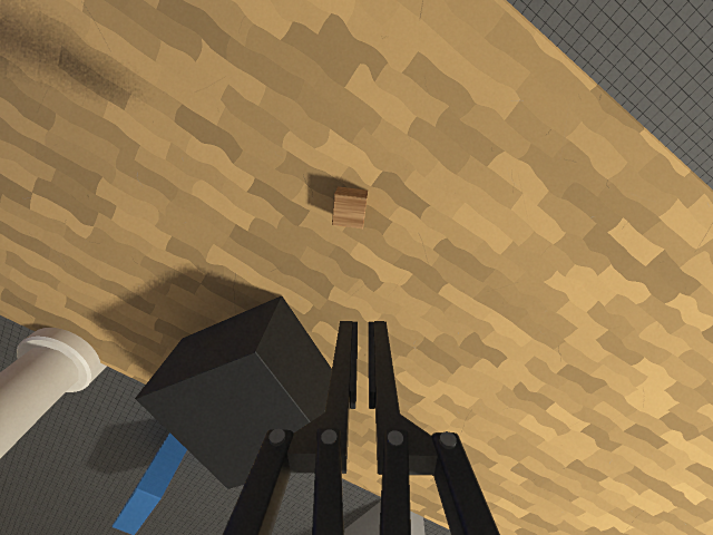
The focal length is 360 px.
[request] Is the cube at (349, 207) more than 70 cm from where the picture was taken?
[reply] no
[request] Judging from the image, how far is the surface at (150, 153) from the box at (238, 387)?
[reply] It's about 23.2 cm.
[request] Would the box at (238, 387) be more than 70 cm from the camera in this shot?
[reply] no
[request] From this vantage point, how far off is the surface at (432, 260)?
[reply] The camera is 36.3 cm from the surface at (432, 260).
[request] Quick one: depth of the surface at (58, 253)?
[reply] That's 38.6 cm.
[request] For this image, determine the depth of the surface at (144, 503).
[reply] Looks like 131.0 cm.
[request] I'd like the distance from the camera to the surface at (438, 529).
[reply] Roughly 184.6 cm from the viewpoint.
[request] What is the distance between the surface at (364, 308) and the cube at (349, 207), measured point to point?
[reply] It's about 12.7 cm.
